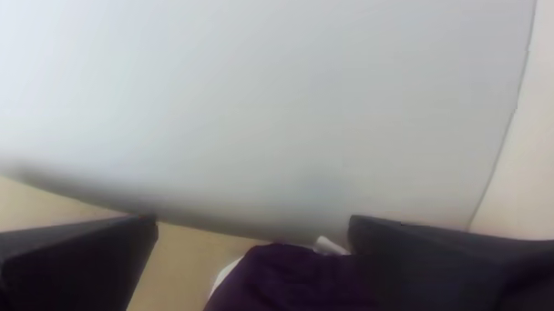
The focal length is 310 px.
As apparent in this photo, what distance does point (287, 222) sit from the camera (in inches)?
30.15

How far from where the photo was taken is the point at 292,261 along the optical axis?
0.415 meters

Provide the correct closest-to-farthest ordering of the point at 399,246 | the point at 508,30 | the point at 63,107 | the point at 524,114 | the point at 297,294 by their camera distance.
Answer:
the point at 399,246
the point at 297,294
the point at 508,30
the point at 524,114
the point at 63,107

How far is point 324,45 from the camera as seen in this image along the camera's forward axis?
22.28 inches

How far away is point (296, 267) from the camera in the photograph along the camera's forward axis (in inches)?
15.98

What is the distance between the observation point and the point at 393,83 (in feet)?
1.924

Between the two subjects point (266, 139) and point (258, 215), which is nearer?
point (266, 139)

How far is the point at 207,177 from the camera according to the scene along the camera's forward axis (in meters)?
0.725

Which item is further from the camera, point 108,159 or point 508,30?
point 108,159

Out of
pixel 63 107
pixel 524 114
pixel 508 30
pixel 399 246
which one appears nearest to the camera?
pixel 399 246

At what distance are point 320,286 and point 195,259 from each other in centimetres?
22.0

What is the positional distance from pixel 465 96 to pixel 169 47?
0.636 m

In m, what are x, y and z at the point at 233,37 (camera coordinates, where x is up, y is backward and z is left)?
(0.229, -0.574, 0.082)

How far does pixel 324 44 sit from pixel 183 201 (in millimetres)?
507

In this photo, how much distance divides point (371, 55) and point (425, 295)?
0.568 meters

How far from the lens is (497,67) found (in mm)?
542

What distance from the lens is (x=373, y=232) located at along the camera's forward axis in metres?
0.090

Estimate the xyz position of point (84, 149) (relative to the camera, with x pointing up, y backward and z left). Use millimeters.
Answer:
(12, -734, 520)

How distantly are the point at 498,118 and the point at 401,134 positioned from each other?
25.9cm

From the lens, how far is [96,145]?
2.371 feet

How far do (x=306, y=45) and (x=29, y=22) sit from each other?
0.723 meters

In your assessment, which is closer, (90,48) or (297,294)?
(297,294)

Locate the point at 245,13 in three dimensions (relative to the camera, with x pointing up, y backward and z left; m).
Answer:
(0.271, -0.551, 0.057)
